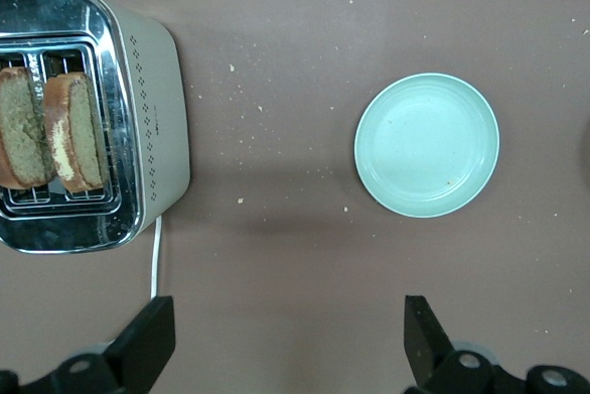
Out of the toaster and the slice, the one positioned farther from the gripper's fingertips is the toaster.
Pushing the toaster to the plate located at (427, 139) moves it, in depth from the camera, farther
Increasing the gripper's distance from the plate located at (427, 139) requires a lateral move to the left.
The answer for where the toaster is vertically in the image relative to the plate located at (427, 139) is up.
